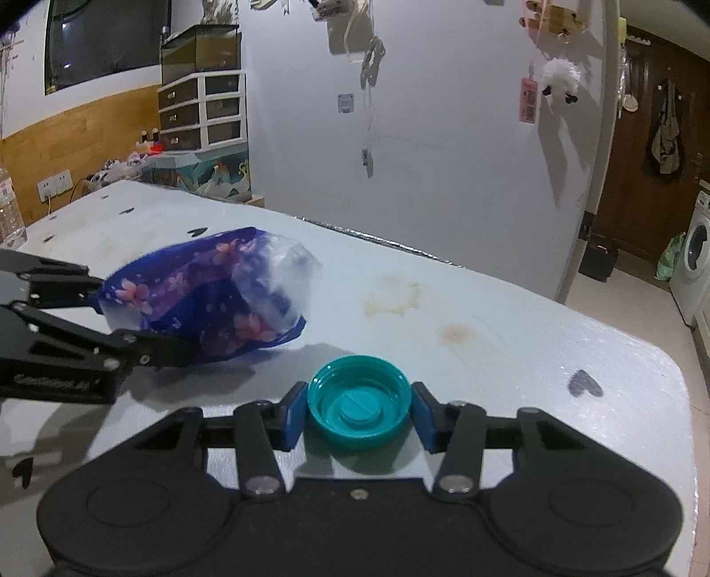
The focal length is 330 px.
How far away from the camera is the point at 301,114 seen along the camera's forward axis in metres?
0.905

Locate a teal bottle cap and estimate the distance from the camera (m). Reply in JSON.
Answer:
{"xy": [360, 406], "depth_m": 0.135}

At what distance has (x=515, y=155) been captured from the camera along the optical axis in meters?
0.632

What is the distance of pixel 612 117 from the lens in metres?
0.472

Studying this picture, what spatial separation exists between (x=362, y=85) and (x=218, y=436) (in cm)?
92.2

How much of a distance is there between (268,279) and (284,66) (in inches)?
41.11

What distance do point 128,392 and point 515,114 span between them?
2.621 ft

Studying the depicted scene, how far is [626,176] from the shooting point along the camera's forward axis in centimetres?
180.0

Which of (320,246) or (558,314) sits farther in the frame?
(320,246)

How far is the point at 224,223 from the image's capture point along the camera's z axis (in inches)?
15.03

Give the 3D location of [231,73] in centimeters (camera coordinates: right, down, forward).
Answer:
(-47.0, -84.1, 88.6)

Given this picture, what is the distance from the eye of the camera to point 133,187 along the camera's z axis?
0.623 meters

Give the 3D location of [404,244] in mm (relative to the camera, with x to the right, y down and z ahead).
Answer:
(118, -187, 943)

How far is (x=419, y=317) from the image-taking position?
0.232m

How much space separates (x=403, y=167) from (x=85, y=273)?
79.8cm

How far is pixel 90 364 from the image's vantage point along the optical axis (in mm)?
94

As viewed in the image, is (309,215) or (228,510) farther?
(309,215)

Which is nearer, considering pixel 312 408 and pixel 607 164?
pixel 312 408

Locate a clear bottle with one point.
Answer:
[9, 208]

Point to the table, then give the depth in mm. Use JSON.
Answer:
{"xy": [488, 337], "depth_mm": 214}
